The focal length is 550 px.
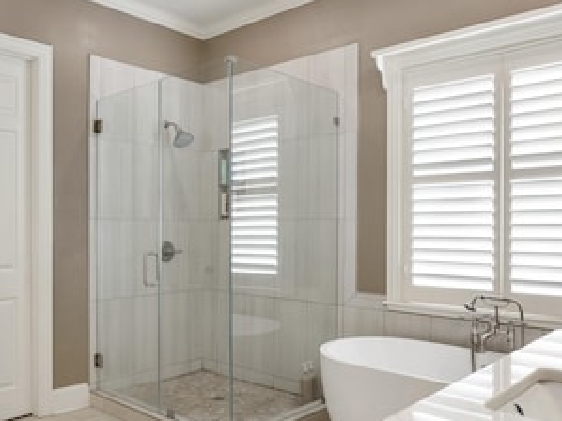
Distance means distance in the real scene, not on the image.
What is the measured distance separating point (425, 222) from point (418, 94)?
0.76 m

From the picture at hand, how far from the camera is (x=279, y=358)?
3.40m

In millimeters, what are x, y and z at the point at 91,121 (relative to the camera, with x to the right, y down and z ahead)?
(-1322, -616, 3658)

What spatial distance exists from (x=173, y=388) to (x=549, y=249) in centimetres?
223

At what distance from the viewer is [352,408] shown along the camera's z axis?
2768mm

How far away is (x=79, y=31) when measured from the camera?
11.9 ft

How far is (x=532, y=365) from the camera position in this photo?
1606 mm

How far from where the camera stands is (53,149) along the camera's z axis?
343cm

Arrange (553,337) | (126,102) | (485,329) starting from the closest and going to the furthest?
(553,337) → (485,329) → (126,102)

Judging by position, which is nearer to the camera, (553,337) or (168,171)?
(553,337)

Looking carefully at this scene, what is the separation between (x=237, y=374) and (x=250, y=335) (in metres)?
0.25

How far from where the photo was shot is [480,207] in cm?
321

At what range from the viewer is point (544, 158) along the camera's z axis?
3010 millimetres

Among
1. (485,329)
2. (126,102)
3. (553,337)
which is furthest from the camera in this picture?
(126,102)

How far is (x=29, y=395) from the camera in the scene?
10.9ft

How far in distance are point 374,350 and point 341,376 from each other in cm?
61

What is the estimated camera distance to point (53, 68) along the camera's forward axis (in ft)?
11.3

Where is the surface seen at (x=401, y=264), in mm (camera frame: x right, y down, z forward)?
(697, 331, 3470)

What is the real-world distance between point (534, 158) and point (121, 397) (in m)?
2.80

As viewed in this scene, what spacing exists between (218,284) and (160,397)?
87cm

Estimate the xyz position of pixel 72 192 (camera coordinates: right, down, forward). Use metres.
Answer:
(-1.41, -0.12, 3.53)

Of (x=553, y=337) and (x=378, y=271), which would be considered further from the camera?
(x=378, y=271)
